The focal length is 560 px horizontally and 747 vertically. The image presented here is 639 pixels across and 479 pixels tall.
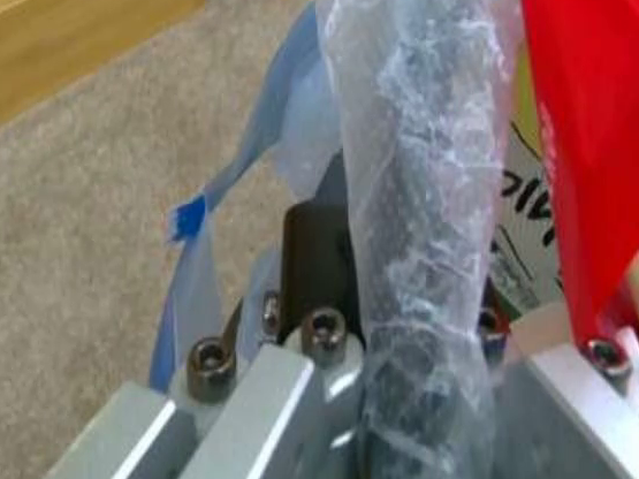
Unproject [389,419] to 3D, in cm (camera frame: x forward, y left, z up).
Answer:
(9.7, -1.2, -2.2)

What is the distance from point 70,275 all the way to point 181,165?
13.3 cm

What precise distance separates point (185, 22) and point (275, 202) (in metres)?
0.240

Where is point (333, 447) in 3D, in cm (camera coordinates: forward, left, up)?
(9.7, -0.3, -2.6)

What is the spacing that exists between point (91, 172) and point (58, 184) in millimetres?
30

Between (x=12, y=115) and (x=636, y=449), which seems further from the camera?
(x=12, y=115)

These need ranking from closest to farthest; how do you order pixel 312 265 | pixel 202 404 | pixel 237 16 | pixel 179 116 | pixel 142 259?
1. pixel 202 404
2. pixel 312 265
3. pixel 142 259
4. pixel 179 116
5. pixel 237 16

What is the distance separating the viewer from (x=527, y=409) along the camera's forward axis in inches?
3.53

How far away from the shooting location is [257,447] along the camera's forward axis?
7.8cm

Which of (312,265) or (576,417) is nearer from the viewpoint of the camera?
(576,417)

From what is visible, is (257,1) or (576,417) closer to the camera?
(576,417)

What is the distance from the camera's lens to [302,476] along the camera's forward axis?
0.089 meters

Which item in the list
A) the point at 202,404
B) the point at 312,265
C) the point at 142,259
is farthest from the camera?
the point at 142,259

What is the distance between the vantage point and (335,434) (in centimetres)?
9.7

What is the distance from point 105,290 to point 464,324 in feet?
1.402

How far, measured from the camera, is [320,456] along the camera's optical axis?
0.095m

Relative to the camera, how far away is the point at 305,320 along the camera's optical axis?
0.103 meters

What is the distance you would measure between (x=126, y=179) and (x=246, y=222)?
0.398ft

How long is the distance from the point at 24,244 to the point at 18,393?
0.106 m

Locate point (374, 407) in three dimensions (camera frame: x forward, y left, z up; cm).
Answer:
(9.8, -1.0, -2.1)

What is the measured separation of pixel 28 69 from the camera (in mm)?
534

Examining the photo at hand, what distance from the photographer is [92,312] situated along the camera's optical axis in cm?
46.1

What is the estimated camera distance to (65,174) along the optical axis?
524 millimetres
